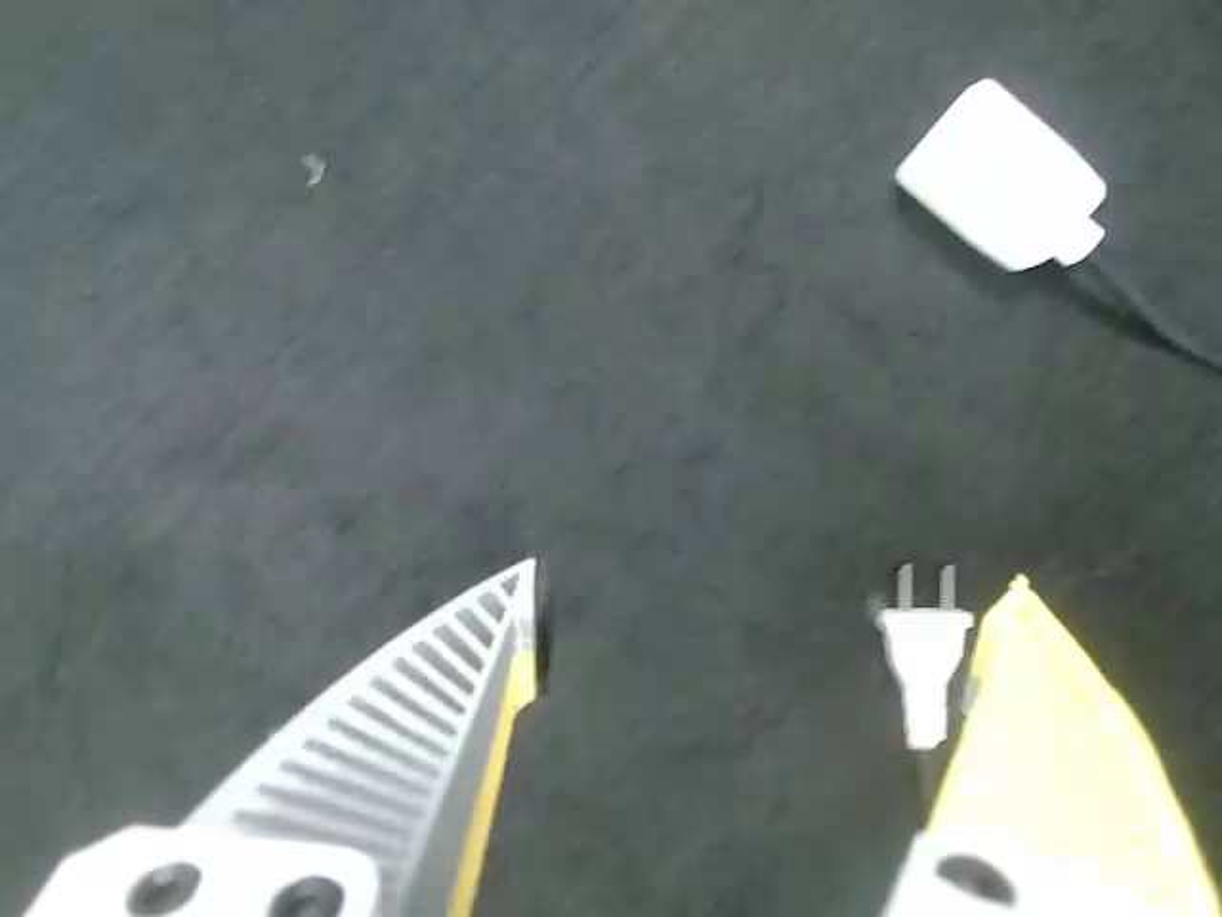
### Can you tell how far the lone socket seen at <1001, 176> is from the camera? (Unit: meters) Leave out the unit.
0.247

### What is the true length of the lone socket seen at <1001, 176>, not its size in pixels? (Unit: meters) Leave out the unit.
0.059

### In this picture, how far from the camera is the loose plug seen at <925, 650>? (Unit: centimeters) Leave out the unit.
26.3

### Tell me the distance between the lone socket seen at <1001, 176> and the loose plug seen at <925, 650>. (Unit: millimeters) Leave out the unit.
139

